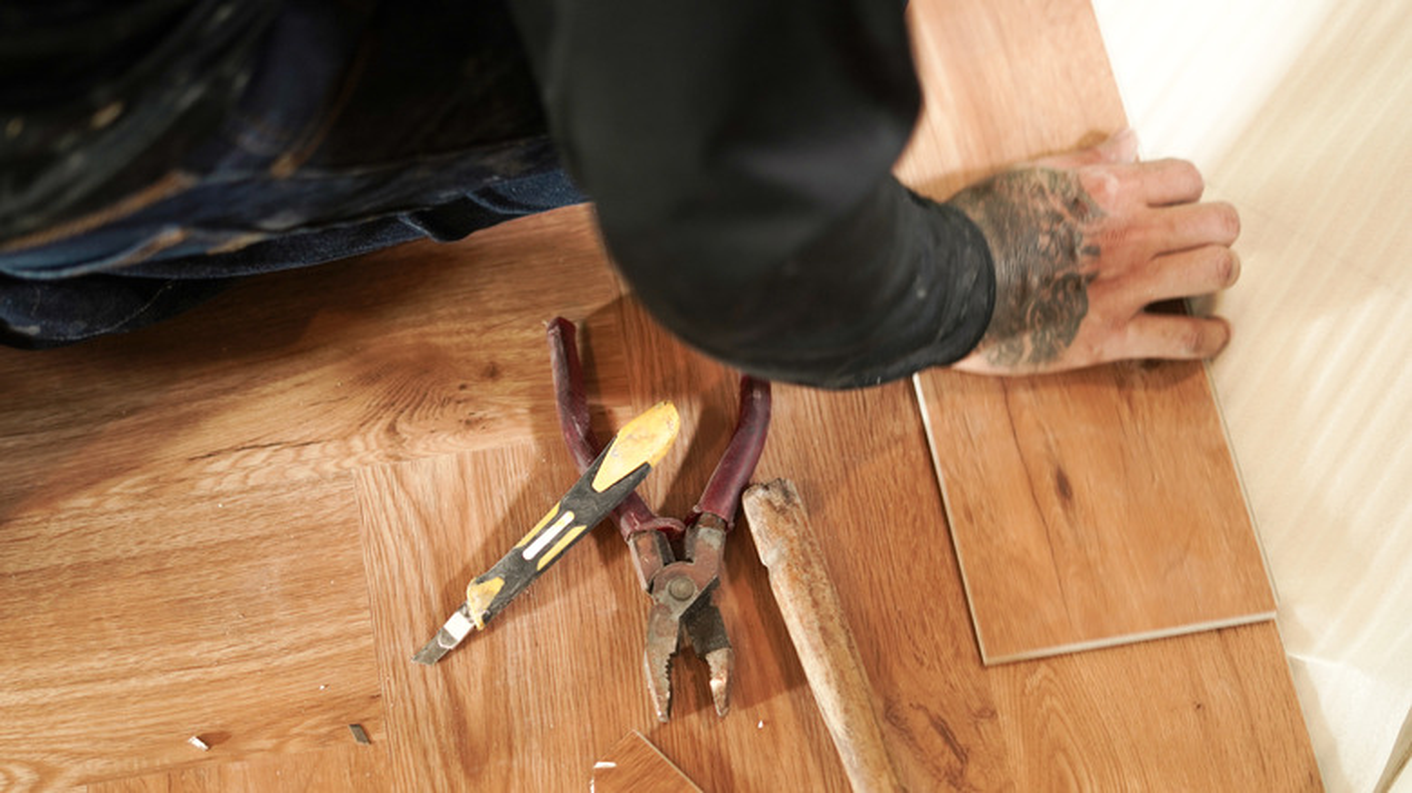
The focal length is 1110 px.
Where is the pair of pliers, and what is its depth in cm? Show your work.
Pixel: (661, 535)
Opposite edges: (567, 321), (723, 712)
Size in the image = √((723 - 567)² + (712 - 321)²) = 421 px
Real size ≈ 19.5 cm
Distance = focal length · real size / size in the image = 1110 · 19.5 / 421 = 51.4 cm
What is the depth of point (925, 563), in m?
0.541
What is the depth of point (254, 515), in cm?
55.8
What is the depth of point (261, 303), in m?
0.580
